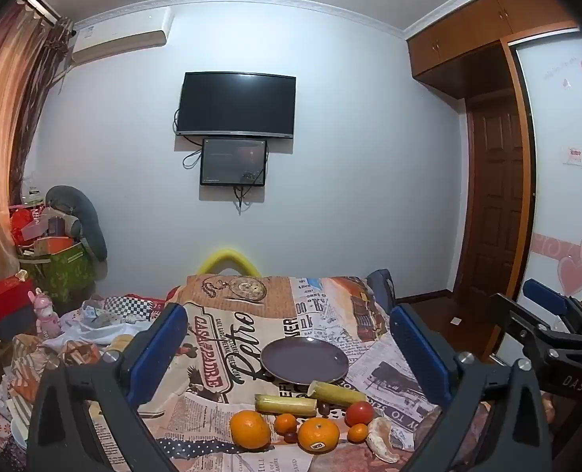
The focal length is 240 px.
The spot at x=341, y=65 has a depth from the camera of 146 cm.
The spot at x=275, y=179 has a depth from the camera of 153 cm.
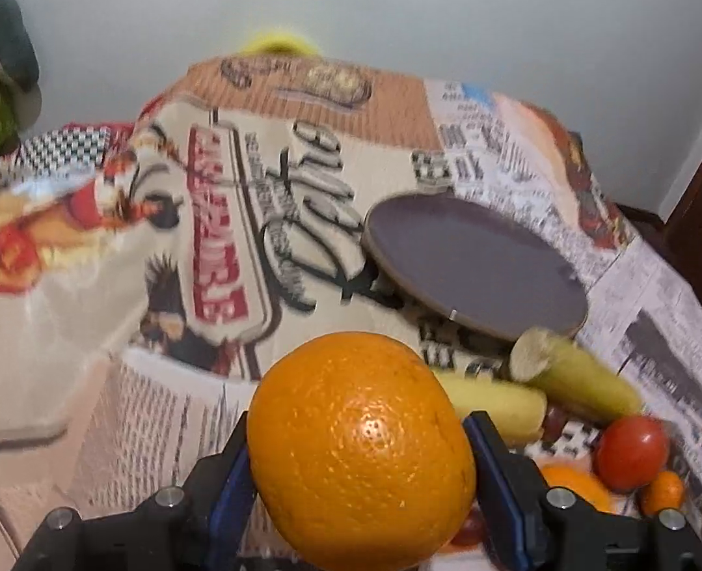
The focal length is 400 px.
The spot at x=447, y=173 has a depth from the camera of 44 cm.
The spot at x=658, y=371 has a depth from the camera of 27 cm.
